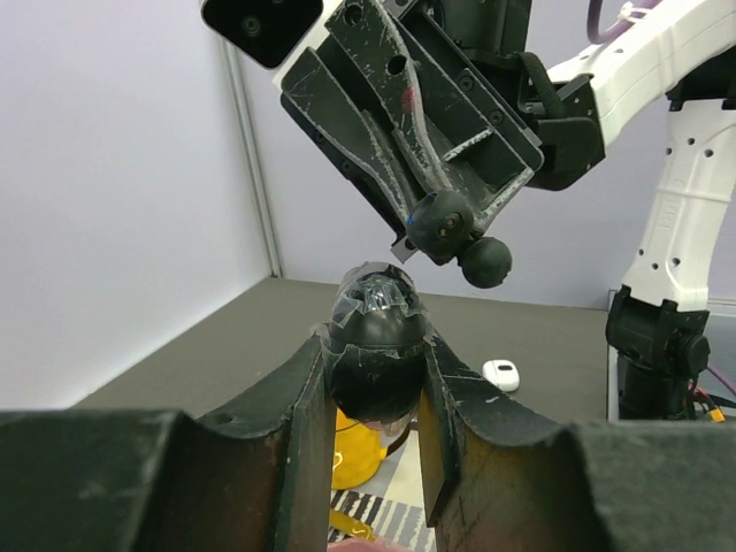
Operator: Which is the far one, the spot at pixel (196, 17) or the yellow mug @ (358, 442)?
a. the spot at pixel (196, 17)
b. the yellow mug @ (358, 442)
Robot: a. the spot at pixel (196, 17)
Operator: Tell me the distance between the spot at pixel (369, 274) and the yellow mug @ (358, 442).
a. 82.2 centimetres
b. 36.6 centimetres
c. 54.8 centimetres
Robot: b. 36.6 centimetres
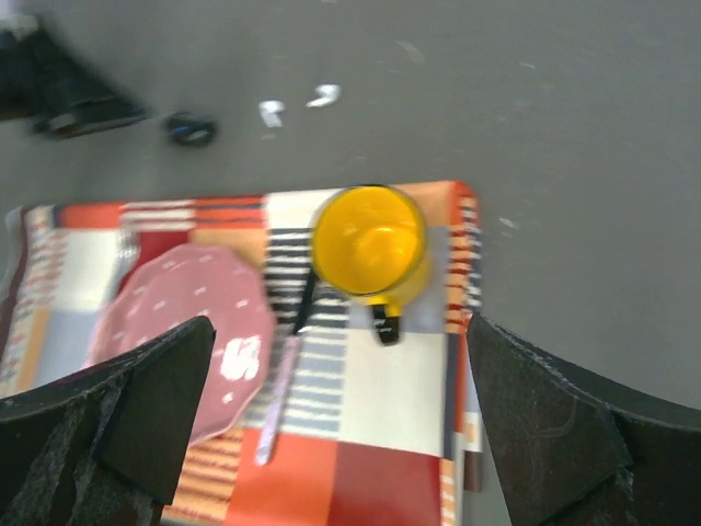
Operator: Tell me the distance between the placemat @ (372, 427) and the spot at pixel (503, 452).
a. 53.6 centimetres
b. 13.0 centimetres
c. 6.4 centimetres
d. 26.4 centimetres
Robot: d. 26.4 centimetres
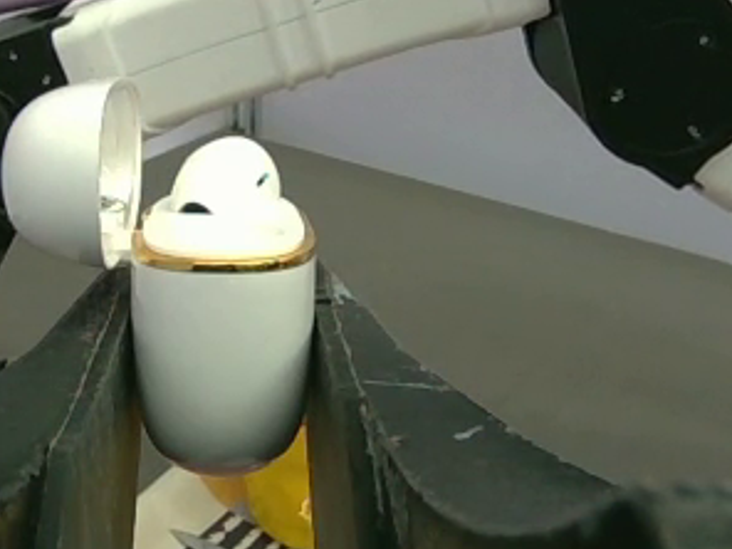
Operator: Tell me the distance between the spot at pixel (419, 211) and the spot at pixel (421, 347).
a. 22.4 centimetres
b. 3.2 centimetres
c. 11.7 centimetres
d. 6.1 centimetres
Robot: a. 22.4 centimetres
